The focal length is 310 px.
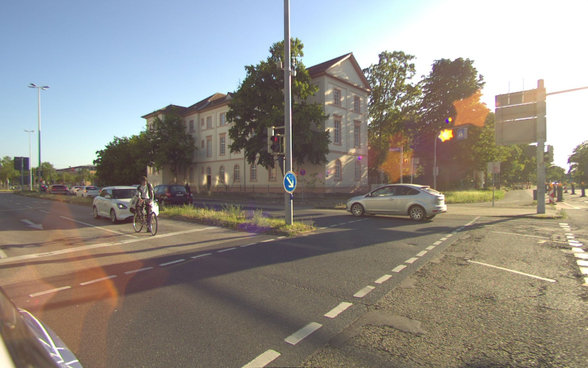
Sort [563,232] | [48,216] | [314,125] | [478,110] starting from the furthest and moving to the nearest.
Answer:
[478,110] > [314,125] > [48,216] > [563,232]

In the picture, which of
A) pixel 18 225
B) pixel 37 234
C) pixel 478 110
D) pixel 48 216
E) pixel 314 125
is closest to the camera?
pixel 37 234

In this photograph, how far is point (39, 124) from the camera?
40.5m

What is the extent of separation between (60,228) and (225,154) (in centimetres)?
3309

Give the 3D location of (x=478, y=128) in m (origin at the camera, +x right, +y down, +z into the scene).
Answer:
(21.13, -6.19, 35.30)

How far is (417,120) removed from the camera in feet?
139

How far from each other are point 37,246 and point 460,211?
44.7 ft

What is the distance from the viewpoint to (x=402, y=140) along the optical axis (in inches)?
1642

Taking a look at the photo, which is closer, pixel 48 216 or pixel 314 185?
pixel 48 216

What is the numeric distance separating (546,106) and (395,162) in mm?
25084

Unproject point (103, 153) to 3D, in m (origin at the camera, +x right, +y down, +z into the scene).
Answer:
(-39.48, -6.15, 62.88)

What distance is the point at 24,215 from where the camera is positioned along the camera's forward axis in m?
16.8

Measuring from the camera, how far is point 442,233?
29.0ft

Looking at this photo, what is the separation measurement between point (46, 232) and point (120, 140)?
66639 millimetres

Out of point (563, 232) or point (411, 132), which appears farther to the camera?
point (411, 132)

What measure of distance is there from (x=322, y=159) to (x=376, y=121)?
13.9 m

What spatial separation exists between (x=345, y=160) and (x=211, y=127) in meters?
22.3

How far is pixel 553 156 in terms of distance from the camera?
48.3 feet

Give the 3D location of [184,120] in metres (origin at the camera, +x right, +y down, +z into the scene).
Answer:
(-18.23, -10.23, 50.50)

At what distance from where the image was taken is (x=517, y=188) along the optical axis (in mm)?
70373

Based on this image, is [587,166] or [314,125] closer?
[314,125]

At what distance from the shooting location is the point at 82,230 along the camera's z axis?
34.6 ft

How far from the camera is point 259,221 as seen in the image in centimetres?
1019
